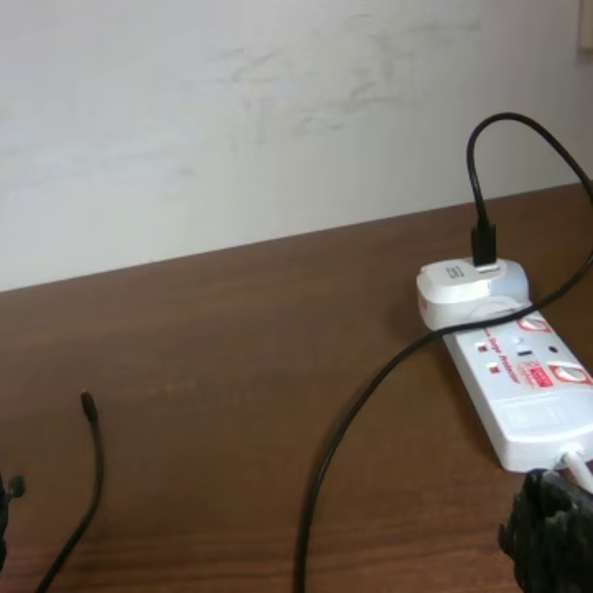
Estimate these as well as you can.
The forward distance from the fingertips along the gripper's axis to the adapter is 16cm.
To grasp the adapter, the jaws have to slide right.
